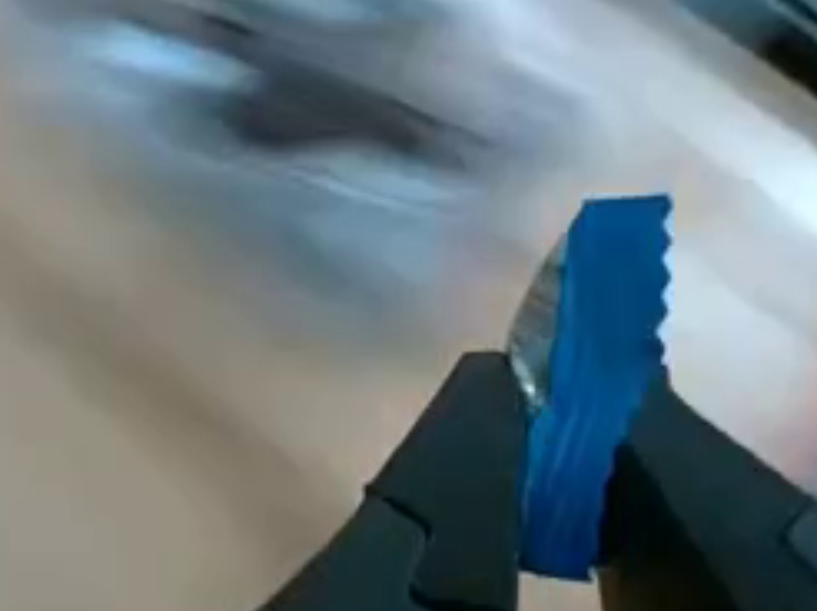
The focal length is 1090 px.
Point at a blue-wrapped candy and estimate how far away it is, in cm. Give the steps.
Location: (589, 396)
Endpoints: (524, 384), (647, 389)
Size in pixels = √((647 - 524)² + (389 - 384)²) = 123 px
Actual size ≈ 1.1 cm
Depth = focal length · actual size / size in pixels = 1090 · 1.1 / 123 = 9.7 cm
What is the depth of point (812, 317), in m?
0.318
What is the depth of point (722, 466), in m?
0.081
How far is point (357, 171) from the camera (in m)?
0.303
